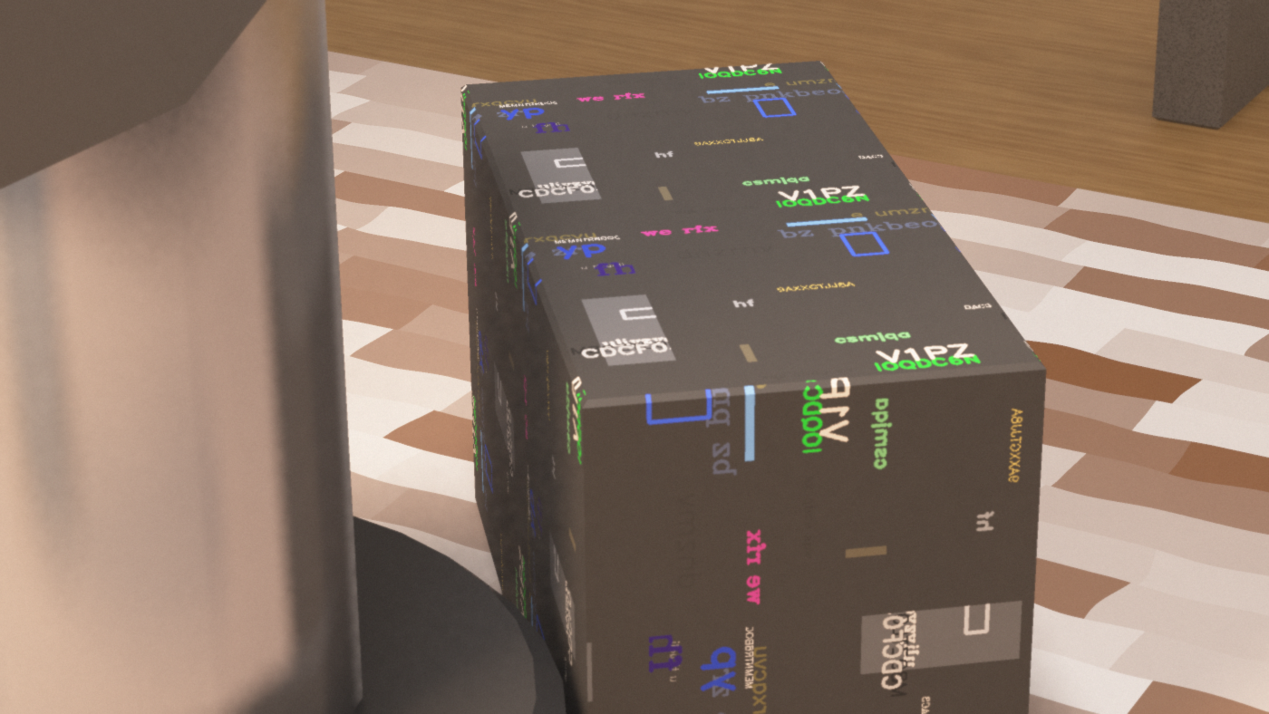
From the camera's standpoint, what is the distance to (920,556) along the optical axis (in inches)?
15.69

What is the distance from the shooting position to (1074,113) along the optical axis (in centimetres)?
263.2

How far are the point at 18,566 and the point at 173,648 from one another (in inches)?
0.87

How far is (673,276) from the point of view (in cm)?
41.8

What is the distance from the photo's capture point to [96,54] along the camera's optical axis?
30.3 cm

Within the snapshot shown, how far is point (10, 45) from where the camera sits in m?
0.303

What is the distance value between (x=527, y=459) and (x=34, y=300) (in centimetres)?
12.4

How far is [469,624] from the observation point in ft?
1.361

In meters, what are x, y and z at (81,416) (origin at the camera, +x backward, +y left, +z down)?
(-0.341, 0.063, 0.007)

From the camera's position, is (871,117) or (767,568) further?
(871,117)

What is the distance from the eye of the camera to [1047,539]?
510 mm

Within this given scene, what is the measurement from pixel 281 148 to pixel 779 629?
0.100 m

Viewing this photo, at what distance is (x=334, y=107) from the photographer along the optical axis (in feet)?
2.339

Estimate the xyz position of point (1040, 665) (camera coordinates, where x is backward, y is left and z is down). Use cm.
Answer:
(-47.2, -6.4, 4.9)

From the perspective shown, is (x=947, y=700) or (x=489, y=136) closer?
(x=947, y=700)

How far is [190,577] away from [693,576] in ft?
0.236
